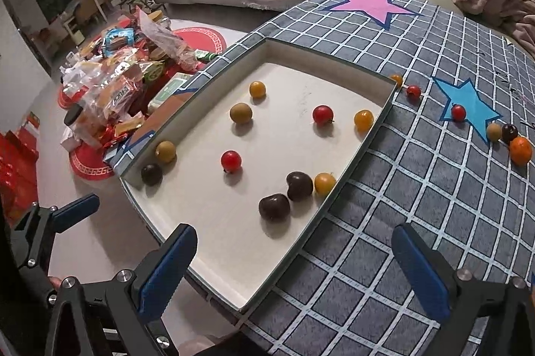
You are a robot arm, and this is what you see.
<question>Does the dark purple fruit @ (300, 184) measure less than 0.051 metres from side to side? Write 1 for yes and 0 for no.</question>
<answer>1</answer>
